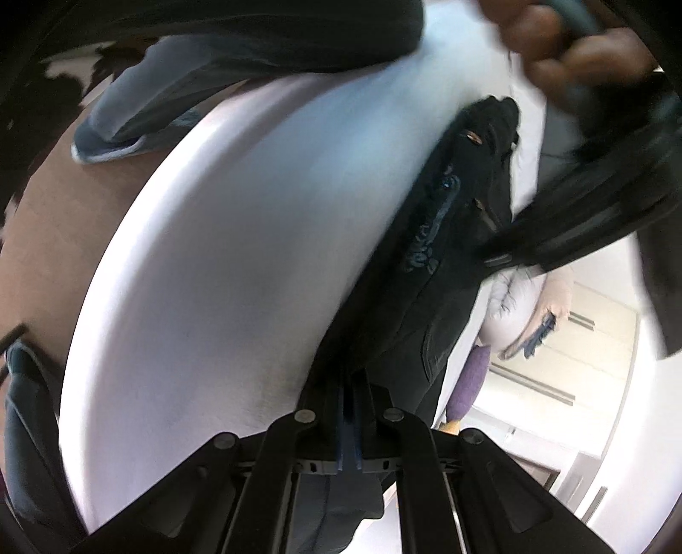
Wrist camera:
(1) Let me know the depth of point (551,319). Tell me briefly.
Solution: Measured from the camera, point (551,319) is 78.3 centimetres away.
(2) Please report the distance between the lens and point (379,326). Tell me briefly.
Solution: In this image, the depth of point (379,326) is roughly 12.1 centimetres.
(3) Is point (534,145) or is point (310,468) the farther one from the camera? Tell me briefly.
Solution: As for point (534,145) and point (310,468), the farther away is point (534,145).
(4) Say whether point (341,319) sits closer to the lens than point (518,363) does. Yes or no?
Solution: Yes
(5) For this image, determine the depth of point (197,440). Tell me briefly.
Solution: From the viewpoint of this photo, point (197,440) is 9.2 centimetres away.
